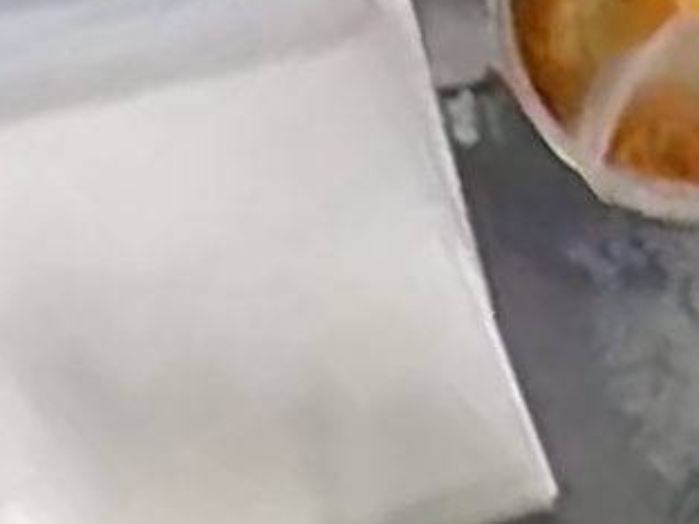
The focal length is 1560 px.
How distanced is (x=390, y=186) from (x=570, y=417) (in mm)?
122

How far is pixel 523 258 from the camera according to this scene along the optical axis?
26.72 inches

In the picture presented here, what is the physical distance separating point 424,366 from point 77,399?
0.139 meters

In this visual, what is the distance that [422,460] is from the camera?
61.7 centimetres

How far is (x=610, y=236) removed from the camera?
0.673m

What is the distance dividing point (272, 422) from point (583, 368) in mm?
136

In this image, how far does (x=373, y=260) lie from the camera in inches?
25.04

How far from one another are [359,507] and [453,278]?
0.098m

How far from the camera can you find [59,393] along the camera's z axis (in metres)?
0.621

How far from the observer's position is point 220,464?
620mm

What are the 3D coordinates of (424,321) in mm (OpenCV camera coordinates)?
(30, 24, 630)

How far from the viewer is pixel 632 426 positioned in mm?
651

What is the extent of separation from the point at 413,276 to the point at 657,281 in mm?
109

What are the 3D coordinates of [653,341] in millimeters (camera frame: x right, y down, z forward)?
(127, 33, 661)

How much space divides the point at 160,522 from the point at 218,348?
0.238 feet

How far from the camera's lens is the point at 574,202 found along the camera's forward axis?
677 mm

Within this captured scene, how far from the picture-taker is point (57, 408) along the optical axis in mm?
620

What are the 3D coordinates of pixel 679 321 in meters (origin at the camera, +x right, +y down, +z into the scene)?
(0.138, 0.025, 0.660)
